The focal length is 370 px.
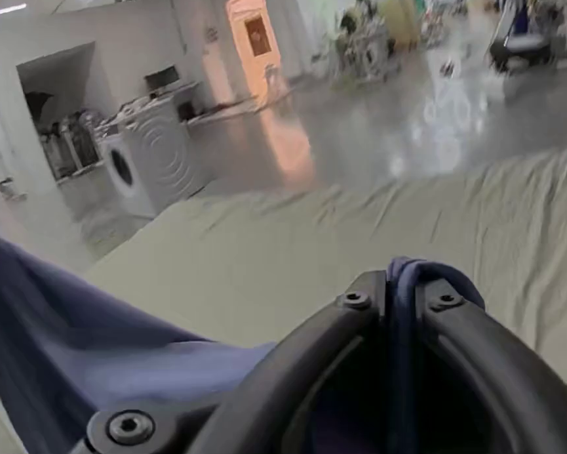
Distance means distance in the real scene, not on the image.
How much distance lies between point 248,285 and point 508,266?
0.688 m

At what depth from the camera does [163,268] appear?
1371mm

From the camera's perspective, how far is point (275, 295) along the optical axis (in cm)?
98.8

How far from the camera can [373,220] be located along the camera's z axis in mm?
1154

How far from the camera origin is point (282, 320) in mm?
885

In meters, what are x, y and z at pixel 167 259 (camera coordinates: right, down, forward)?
(-0.451, 0.140, 1.446)

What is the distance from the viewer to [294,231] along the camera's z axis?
1298 millimetres

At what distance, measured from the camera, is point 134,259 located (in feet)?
5.075

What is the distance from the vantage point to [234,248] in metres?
1.341

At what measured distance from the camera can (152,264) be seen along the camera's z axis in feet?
4.729

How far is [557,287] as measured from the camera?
59.0 centimetres

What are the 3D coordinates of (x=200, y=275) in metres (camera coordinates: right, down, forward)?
(-0.272, 0.166, 1.235)

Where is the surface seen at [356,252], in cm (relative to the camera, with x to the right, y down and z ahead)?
(19.7, 7.2, 103.4)
